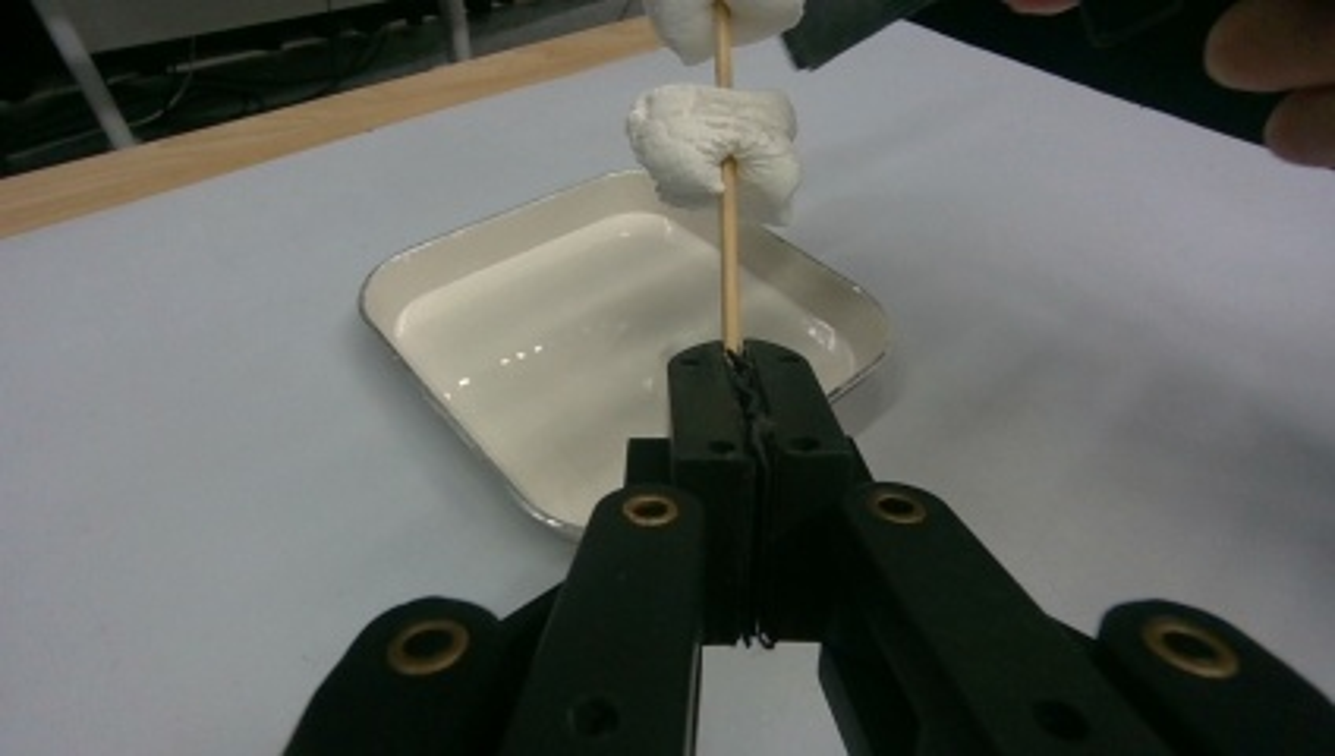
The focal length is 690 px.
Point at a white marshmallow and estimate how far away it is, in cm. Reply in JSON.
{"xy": [697, 127], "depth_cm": 14.5}
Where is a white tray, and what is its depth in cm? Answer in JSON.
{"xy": [536, 310], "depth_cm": 26.7}
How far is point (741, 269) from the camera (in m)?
0.289
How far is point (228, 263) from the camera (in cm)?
27.9
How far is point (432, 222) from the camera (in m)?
0.306
